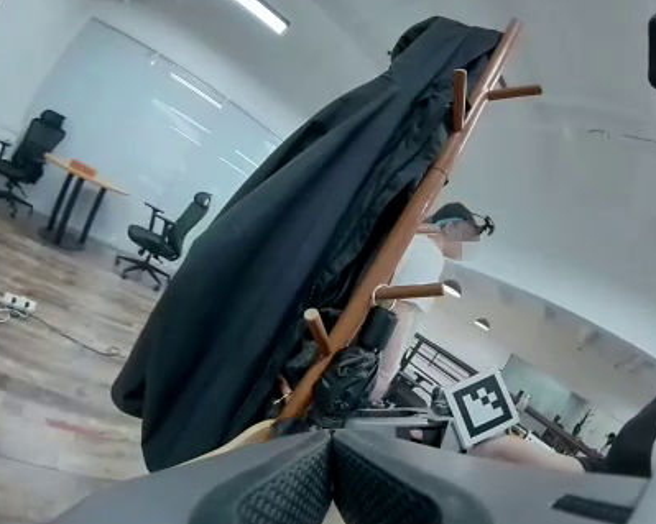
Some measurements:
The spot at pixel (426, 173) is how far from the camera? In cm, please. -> 35.2
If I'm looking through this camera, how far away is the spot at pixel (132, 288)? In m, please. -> 1.988
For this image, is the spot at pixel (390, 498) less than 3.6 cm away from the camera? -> no
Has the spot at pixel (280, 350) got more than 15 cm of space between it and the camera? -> yes
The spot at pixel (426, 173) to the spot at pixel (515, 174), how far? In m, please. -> 3.496
